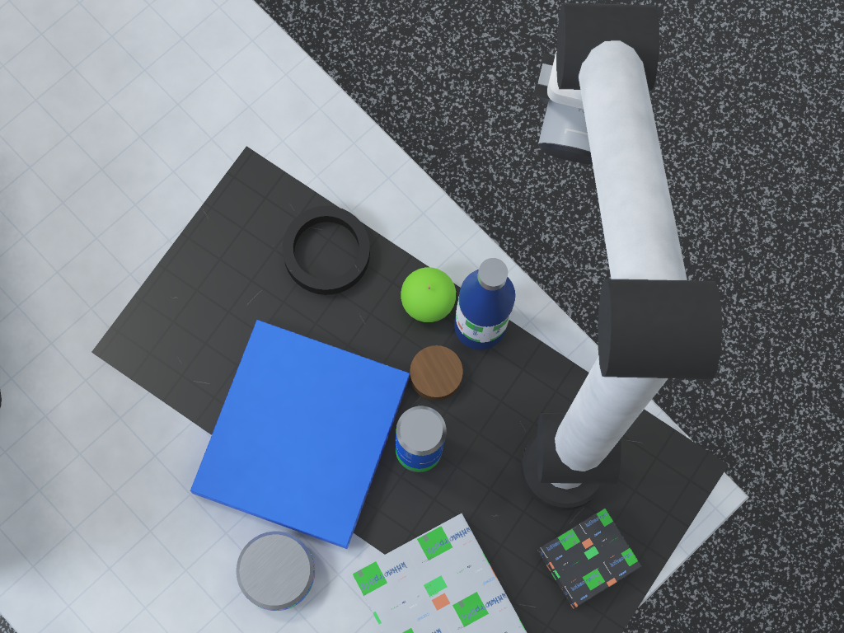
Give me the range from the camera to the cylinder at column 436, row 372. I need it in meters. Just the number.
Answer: 1.78
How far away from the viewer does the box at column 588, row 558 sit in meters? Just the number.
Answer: 1.73
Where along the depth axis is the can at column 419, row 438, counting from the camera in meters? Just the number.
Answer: 1.65
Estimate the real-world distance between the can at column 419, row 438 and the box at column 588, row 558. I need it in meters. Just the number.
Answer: 0.24
